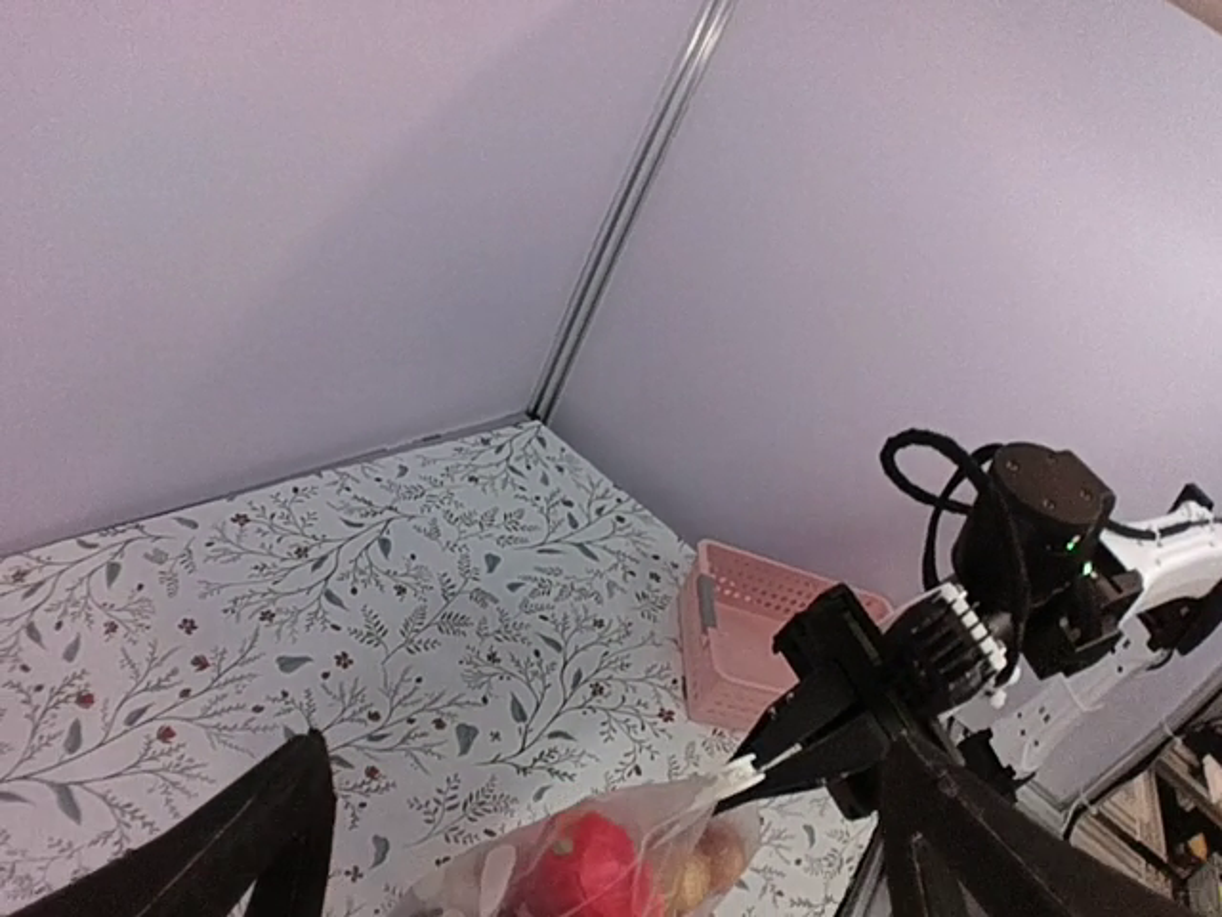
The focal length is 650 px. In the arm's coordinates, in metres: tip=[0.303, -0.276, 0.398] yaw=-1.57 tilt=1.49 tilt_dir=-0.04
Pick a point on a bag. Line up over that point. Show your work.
Bag: pixel (611, 860)
Where the gripper would land: below the image
Error right in the image ≈ 0.051 m
Error up in the image ≈ 0.038 m
Image right, in the arm's axes = (cos(yaw), sin(yaw)) = (cos(-1.57), sin(-1.57)) = (0.001, -1.000)
Image up, in the arm's axes = (-sin(yaw), cos(yaw)) = (1.000, 0.001)
Move = error right · image right + error up · image up = 0.051 · (0.001, -1.000) + 0.038 · (1.000, 0.001) = (0.038, -0.051) m
Target = tip + move = (0.303, -0.276) + (0.038, -0.051) = (0.341, -0.327) m
Distance to move = √(0.038² + (-0.051)²) = 0.064 m
Lined up to begin with (within 0.02 m)? 0.064 ≥ 0.02, so no
